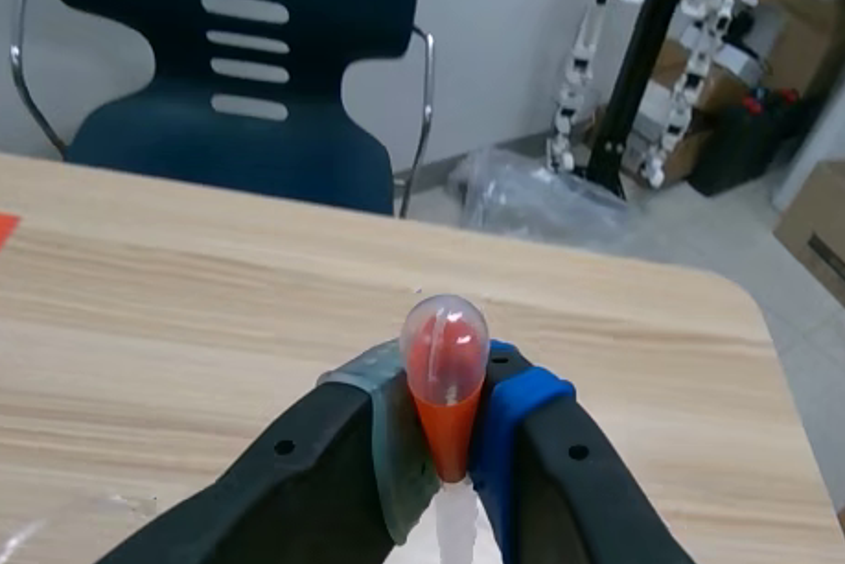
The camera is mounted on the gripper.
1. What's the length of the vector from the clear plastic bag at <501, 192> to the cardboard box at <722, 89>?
It's about 69 cm.
